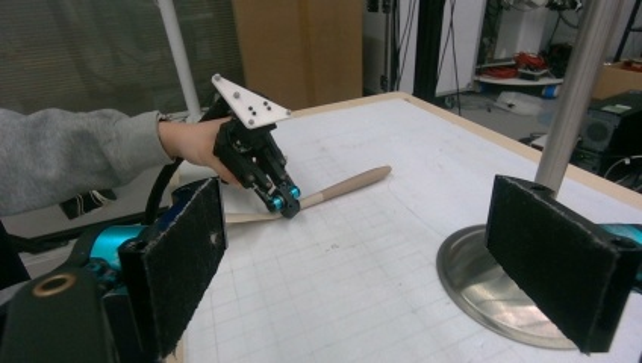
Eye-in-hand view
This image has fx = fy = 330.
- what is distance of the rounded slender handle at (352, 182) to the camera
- 0.445 m
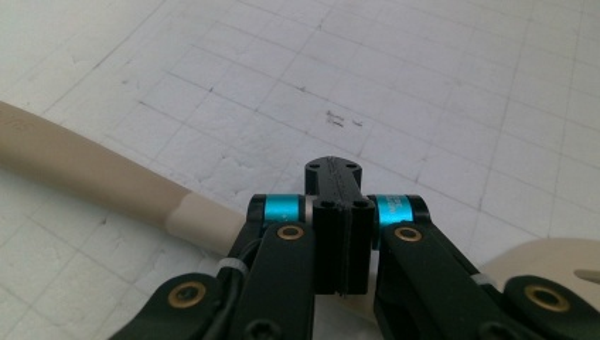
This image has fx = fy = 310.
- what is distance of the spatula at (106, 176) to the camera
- 0.097 m
